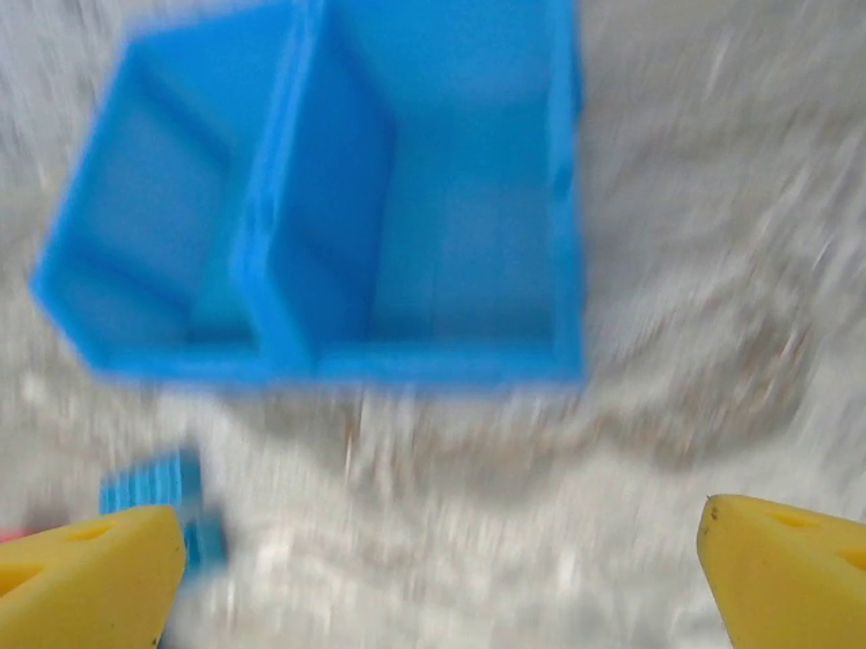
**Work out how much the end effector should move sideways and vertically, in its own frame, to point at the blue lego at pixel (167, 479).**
17.0 centimetres to the left, 15.8 centimetres down.

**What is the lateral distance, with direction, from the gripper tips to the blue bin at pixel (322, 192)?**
6.4 centimetres to the left.

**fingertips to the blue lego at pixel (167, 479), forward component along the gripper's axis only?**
About 19.0 centimetres.

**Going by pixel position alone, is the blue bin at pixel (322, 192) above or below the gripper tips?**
Above.

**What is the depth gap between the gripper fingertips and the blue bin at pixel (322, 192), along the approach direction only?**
About 23.6 centimetres.

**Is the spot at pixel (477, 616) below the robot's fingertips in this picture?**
Yes.

